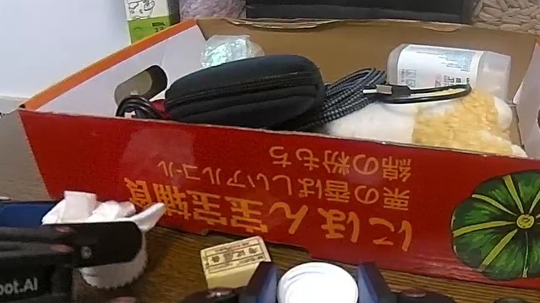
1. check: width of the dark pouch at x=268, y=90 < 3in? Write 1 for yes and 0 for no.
1
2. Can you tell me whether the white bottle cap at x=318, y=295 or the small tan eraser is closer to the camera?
white bottle cap
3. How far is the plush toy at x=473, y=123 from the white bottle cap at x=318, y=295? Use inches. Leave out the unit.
5.4
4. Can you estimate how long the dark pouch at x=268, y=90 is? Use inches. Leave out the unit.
2.9
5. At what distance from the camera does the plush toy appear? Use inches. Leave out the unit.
8.7
